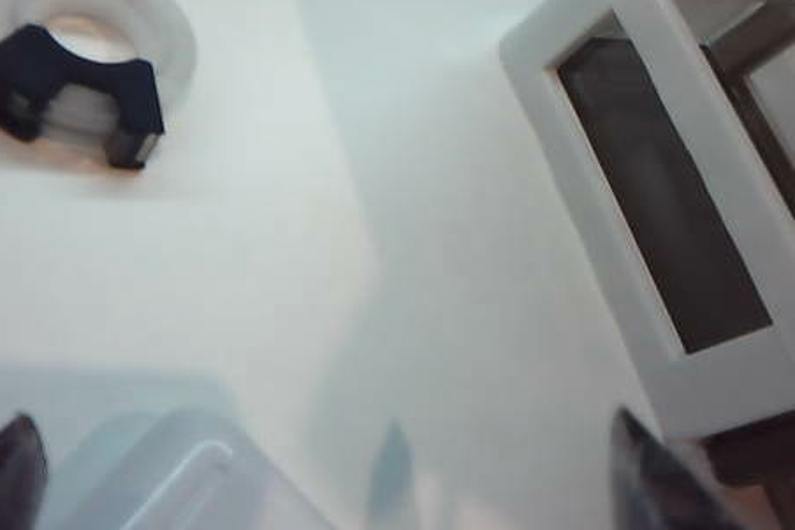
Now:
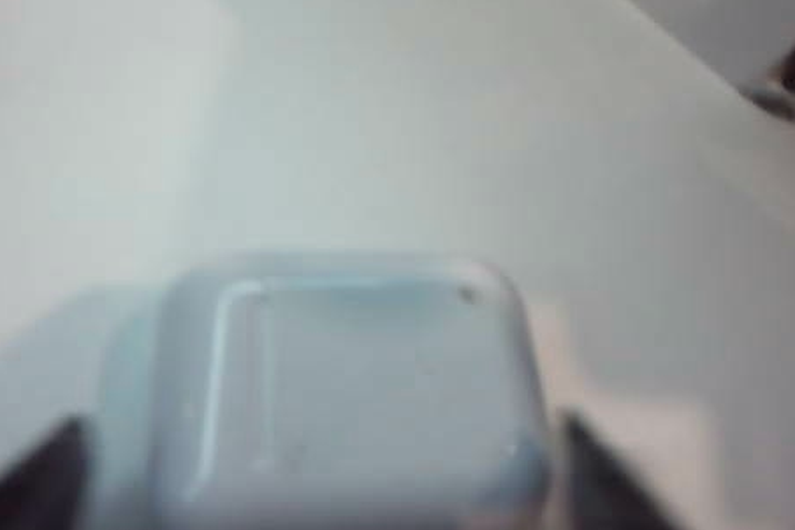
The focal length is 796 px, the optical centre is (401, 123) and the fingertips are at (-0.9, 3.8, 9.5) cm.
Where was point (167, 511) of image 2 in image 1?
out of view
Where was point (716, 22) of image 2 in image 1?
[672, 383]
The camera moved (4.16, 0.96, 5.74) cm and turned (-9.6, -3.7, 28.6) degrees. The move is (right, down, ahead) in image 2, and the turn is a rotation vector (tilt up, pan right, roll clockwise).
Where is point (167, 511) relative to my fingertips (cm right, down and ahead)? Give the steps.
Match in image 1: out of view, so can't triangulate
Depth by eye ~ 9.3 cm
Right of the camera = (x - centre x) * depth / focal length = (167 - 401) * 9.3 / 796 = -2.7 cm
Down from the camera = (y - centre y) * depth / focal length = (511 - 123) * 9.3 / 796 = 4.5 cm
From the fingertips = (right, down, depth) - fingertips = (-2.7, 4.5, 9.3) - (-0.9, 3.8, 9.5) = (-1.8, 0.7, -0.2) cm
Is that point where the fingertips would close? yes
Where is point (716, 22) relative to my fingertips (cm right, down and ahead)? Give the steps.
Match in image 1: (672, 383)
Lens distortion: small
With the camera's turn undone = (672, 383) rotated by (9.6, 3.7, -28.6) degrees = (781, 80)
Shift in x = 781 - 716 = 65 px
Pixels from centre = 781 - 401 = 380 px
Depth = (focal length * move right - pixels from centre * move ahead) / shift = (796 * 4.16 - 380 * 5.74) / 65 = (3311.36 - 2181.2) / 65 = 1130.16 / 65 = 17.4 cm
Right of the camera = (x - centre x) * depth / focal length = (716 - 401) * 17.4 / 796 = 6.9 cm
Down from the camera = (y - centre y) * depth / focal length = (22 - 123) * 17.4 / 796 = -2.2 cm
From the fingertips = (right, down, depth) - fingertips = (6.9, -2.2, 17.4) - (-0.9, 3.8, 9.5) = (7.8, -6.0, 7.9) cm
Is that point where the fingertips would close? no
